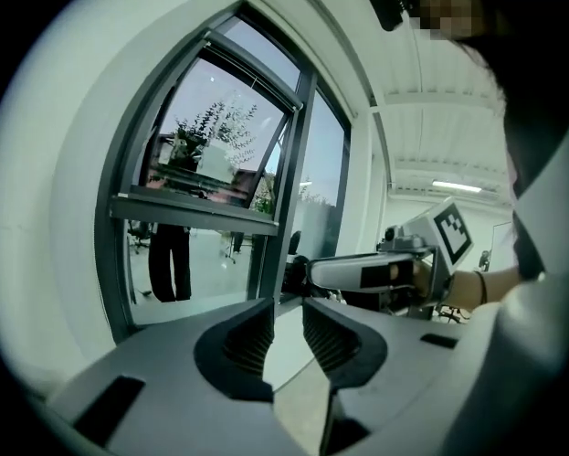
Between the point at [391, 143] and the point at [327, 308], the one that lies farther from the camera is the point at [391, 143].
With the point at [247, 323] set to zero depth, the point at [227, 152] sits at 18.7 inches.
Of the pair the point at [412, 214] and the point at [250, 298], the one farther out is the point at [412, 214].
